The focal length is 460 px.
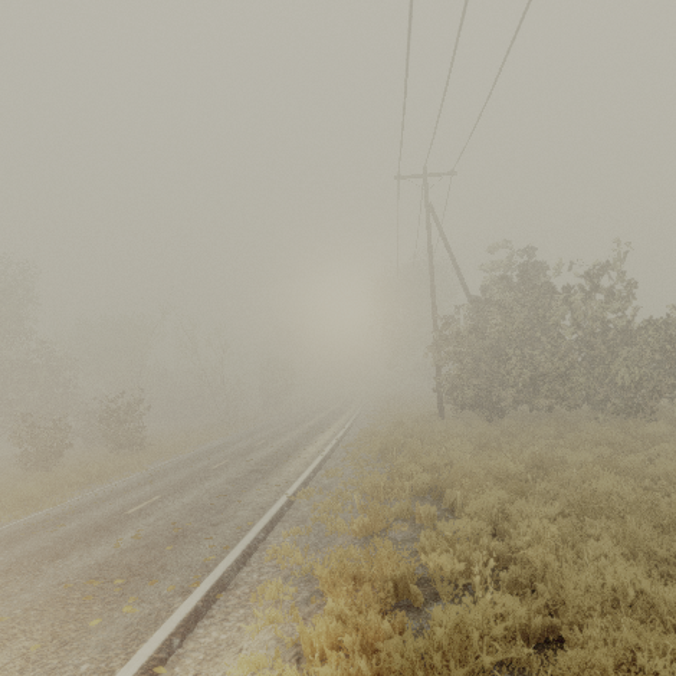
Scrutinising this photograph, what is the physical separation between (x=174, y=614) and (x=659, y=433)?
486 inches

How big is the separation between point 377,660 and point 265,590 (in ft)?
6.94

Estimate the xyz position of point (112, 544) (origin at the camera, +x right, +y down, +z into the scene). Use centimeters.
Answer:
(-414, 382, 805)

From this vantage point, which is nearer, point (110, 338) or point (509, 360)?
point (509, 360)

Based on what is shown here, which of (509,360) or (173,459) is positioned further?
(173,459)

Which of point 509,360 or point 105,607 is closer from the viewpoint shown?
point 105,607

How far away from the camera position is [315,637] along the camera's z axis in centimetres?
430

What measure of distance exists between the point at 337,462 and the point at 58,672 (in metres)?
11.0

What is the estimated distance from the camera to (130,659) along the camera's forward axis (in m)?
4.41

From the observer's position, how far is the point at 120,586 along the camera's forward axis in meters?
6.18

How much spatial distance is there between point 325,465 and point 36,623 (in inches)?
386

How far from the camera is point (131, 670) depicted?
13.8 feet

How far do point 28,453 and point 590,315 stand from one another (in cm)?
2321

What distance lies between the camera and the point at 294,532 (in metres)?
8.08

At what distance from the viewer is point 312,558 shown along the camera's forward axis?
22.7 ft

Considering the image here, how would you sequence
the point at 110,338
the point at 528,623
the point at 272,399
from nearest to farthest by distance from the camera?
the point at 528,623
the point at 110,338
the point at 272,399

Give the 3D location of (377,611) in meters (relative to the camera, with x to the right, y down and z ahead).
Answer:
(0.41, 2.87, 4.55)

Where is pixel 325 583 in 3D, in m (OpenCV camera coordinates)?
(-0.16, 3.21, 5.71)

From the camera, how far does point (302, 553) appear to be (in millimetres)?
7218

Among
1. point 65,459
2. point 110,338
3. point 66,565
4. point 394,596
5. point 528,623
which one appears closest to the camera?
point 528,623
